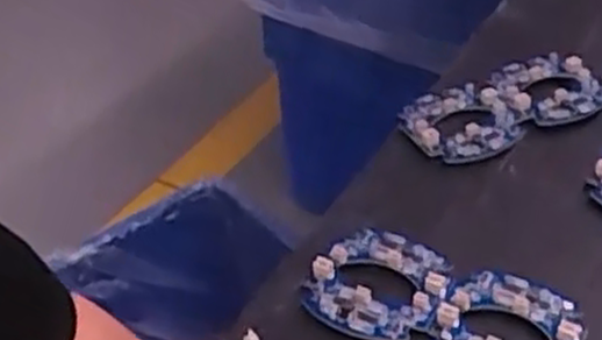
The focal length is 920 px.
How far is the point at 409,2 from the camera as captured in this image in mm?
1123

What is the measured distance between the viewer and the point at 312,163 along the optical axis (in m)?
1.488

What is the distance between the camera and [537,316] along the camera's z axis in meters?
0.419

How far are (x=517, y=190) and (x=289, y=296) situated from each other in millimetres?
146

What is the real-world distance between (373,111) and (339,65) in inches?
3.34

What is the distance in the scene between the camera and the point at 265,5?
1.199 metres

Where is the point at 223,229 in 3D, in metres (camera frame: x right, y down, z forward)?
(-0.097, 0.075, 1.192)

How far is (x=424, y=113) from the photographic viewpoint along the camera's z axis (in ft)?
1.789

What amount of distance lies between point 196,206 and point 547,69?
70.5cm

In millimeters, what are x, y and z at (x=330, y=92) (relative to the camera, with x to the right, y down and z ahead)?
(46, -118, 1402)

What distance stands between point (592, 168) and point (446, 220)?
0.278ft

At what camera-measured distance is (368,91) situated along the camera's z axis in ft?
4.331

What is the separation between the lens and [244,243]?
1179 mm

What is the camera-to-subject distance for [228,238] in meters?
1.188

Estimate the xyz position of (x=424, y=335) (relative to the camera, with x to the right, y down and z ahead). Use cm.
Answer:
(5.6, 7.5, 41.7)

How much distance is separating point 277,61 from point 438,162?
39.74 inches

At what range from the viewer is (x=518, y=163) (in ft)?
1.662
